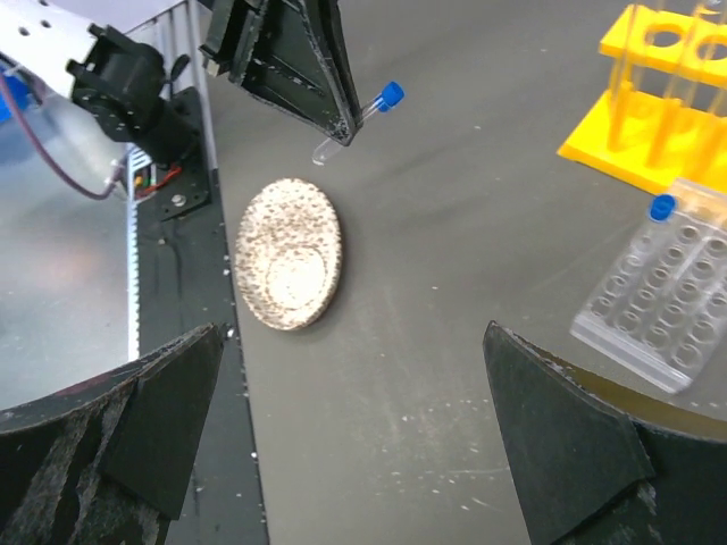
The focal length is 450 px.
1. With the camera as the reference point, is the round speckled plate located at (289, 239) closer or farther than the blue-capped vial located at (662, 207)?
Farther.
2. Are the gripper's fingertips right or left of the round speckled plate located at (289, 239) from this viewpoint?
Right.
3. From the camera's view, to reach the blue-capped vial located at (662, 207), which way must the round speckled plate located at (289, 239) travel horizontally?
Right.
